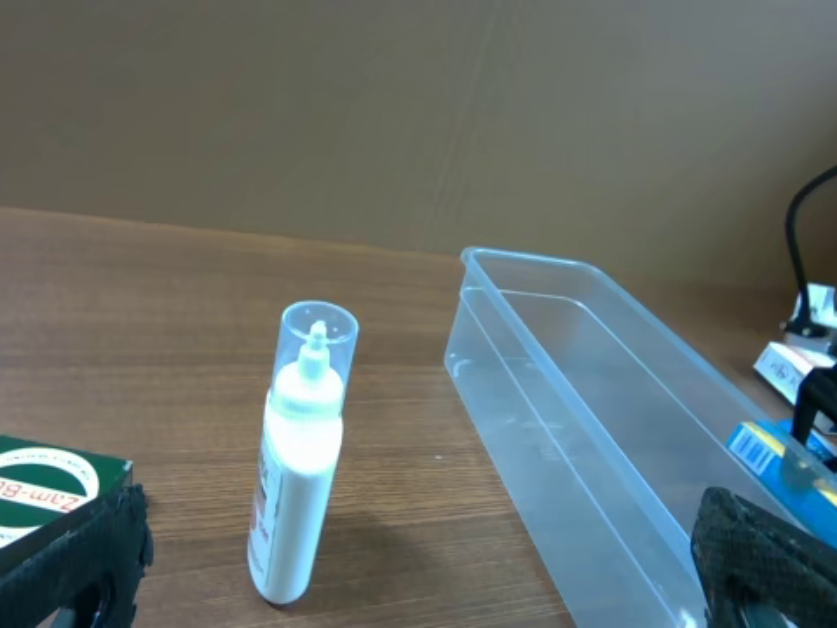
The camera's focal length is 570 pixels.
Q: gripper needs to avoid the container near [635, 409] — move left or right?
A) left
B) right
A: A
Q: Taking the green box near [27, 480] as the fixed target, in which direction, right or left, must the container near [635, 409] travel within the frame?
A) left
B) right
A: A
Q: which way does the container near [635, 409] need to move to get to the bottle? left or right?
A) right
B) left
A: B
